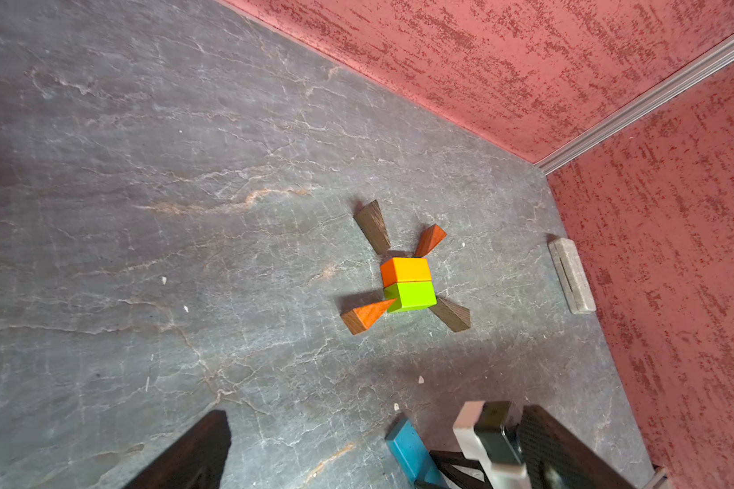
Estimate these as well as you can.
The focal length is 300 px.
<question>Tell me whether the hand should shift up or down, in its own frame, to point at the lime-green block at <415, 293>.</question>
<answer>down</answer>
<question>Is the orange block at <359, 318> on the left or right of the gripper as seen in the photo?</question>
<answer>left</answer>
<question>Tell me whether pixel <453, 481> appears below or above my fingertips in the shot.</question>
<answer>below</answer>
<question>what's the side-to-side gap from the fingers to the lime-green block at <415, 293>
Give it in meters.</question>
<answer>right by 0.051</answer>
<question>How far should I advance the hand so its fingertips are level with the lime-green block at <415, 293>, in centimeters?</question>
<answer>25.0</answer>
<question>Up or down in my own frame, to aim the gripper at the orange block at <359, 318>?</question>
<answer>down</answer>
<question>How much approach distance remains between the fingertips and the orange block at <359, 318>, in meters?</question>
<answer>0.191</answer>
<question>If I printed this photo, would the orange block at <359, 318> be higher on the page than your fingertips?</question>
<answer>yes</answer>
